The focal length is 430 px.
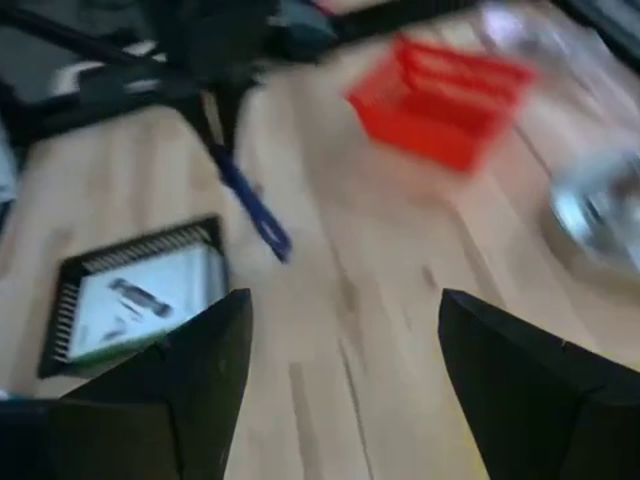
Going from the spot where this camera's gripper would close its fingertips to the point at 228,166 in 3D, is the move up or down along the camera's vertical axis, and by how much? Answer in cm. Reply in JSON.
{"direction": "up", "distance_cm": 8.0}

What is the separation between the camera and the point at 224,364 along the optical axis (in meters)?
0.08

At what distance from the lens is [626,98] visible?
1.429ft

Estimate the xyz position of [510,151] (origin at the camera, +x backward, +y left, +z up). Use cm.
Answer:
(-42.8, -18.6, 8.7)

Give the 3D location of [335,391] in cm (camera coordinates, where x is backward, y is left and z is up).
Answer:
(-32.6, -1.1, -11.3)

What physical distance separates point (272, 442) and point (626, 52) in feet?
1.69

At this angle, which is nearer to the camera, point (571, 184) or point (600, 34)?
point (571, 184)

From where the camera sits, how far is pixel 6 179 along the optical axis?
21.44 inches

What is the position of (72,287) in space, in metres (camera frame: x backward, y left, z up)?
(-0.381, 0.220, -0.042)

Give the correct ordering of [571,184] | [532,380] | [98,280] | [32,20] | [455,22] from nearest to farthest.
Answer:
1. [532,380]
2. [571,184]
3. [98,280]
4. [32,20]
5. [455,22]

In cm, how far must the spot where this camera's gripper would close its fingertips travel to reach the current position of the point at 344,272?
27.5

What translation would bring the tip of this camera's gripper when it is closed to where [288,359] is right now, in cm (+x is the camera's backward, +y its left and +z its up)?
(-23.8, 3.4, -7.7)

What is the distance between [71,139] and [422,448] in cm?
58.5

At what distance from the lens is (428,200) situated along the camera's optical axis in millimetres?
411

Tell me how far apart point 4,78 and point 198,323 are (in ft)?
2.09

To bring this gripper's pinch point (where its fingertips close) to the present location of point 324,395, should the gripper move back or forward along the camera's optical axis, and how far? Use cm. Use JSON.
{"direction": "forward", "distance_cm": 21.7}

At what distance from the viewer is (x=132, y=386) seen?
60 millimetres

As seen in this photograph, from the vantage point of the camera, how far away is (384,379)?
1.061ft

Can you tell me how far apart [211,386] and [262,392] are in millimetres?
280

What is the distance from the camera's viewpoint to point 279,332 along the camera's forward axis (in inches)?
14.27

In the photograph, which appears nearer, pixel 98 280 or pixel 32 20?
pixel 98 280

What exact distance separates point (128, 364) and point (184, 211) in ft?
1.38

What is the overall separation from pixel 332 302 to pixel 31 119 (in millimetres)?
514

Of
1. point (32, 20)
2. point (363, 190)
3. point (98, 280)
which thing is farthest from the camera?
point (32, 20)

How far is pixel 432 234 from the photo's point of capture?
389 mm

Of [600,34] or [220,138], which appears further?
[600,34]

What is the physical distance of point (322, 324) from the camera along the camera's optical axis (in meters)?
0.36
